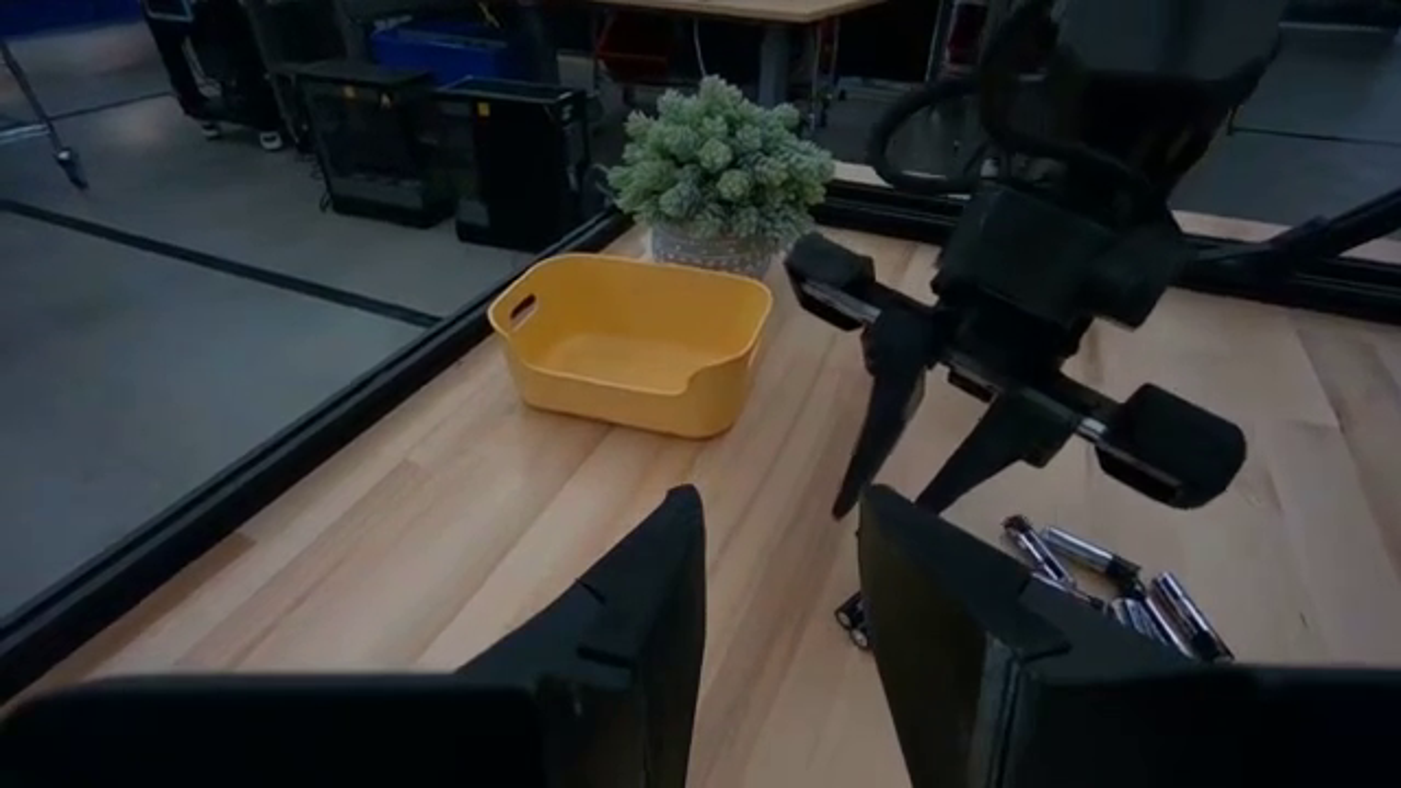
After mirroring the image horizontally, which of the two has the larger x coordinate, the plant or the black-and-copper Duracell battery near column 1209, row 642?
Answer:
the plant
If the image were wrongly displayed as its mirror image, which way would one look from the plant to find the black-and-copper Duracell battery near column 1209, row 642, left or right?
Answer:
left
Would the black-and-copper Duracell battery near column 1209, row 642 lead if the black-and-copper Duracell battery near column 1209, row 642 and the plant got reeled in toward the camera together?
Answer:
yes
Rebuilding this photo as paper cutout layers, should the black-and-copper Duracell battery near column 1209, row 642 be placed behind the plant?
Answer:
no
